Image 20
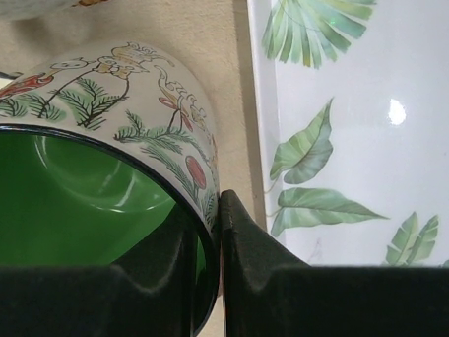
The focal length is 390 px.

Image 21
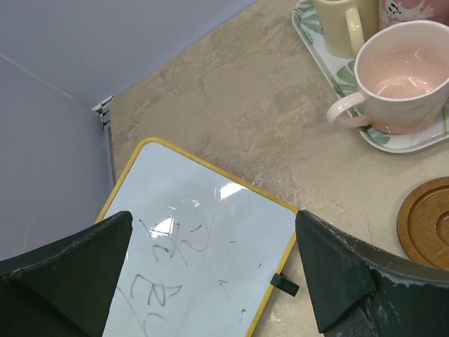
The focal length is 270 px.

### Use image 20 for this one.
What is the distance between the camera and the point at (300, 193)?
It's 24.3 cm away.

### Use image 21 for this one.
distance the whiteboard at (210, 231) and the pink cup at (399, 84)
About 29.0 cm, straight-line.

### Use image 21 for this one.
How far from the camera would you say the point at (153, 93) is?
The depth is 55.6 cm.

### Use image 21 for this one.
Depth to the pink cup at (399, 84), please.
Approximately 33.1 cm.

